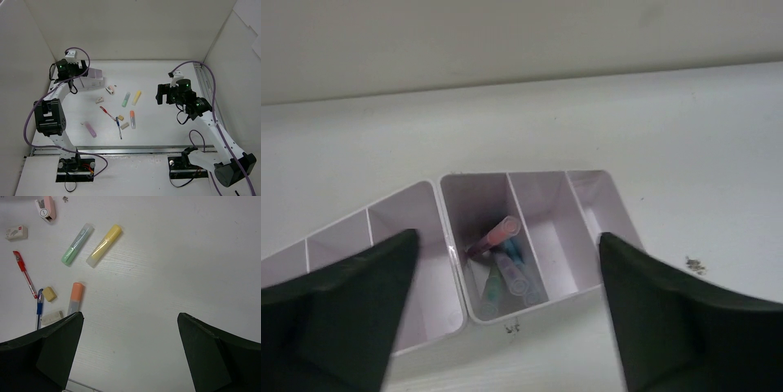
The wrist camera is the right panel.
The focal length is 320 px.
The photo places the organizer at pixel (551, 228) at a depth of 32.5 centimetres.
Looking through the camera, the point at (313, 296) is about 7.5 centimetres away.
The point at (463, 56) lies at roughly 35.2 centimetres from the camera.
